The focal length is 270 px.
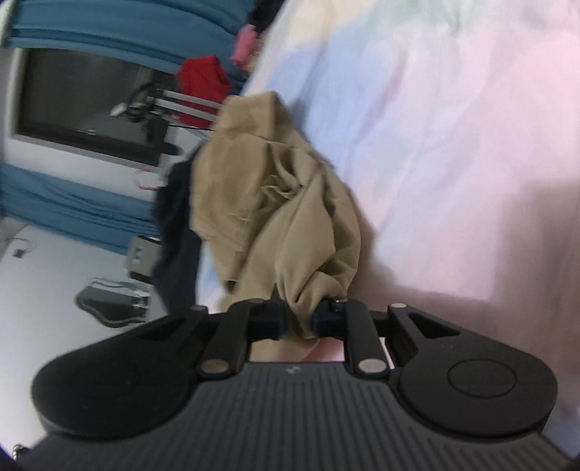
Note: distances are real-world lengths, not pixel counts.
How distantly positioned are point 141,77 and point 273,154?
1.84 metres

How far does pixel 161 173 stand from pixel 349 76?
6.248ft

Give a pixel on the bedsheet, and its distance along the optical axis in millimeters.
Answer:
(453, 127), 128 millimeters

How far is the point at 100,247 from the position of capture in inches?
73.73

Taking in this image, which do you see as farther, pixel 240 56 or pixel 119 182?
pixel 119 182

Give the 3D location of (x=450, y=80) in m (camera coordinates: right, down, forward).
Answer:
(0.099, -0.092, 0.132)

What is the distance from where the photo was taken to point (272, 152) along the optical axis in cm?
23.3

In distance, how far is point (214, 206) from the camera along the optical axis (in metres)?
0.33

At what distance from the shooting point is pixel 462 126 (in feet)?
0.40

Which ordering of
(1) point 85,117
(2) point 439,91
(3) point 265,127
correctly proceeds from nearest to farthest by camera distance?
(2) point 439,91
(3) point 265,127
(1) point 85,117

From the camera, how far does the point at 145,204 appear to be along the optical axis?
186.2cm

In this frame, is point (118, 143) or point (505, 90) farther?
point (118, 143)

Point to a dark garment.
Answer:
(178,225)

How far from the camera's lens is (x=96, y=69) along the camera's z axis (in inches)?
49.52

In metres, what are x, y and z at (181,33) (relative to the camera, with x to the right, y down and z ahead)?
(-0.643, -1.090, 1.142)

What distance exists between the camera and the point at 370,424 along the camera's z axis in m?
0.04

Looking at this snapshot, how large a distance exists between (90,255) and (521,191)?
247.9cm

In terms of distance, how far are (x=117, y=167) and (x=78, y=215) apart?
20.80 inches

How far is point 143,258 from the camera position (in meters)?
1.38
